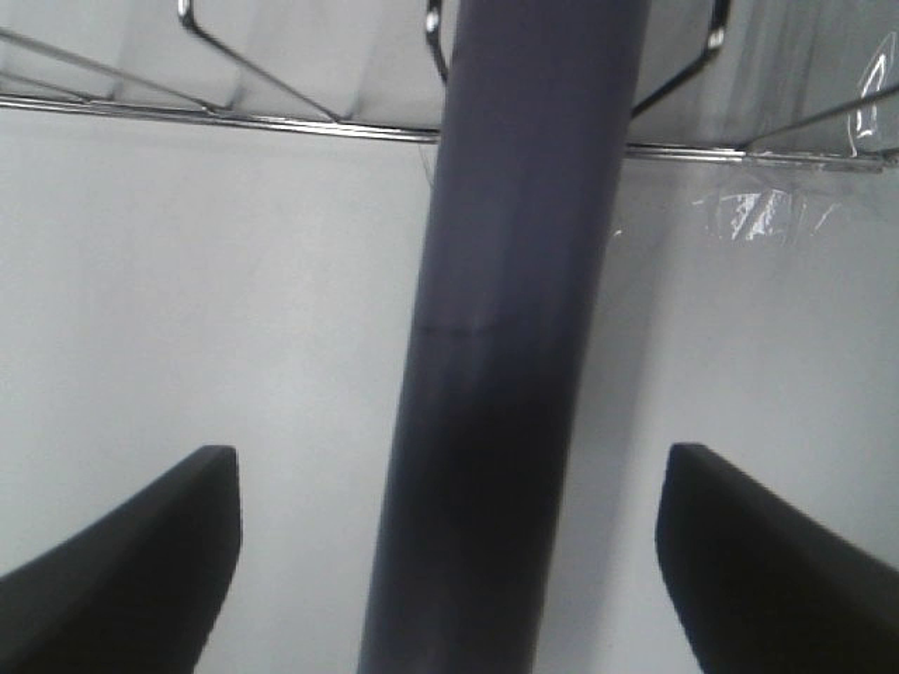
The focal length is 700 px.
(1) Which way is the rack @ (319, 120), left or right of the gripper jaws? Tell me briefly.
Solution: The rack @ (319, 120) is positioned to the gripper's left.
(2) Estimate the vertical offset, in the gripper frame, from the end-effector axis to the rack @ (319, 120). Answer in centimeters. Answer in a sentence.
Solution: In the end effector frame, the vertical misalignment between the approach axis and the rack @ (319, 120) is 5.1 cm up.
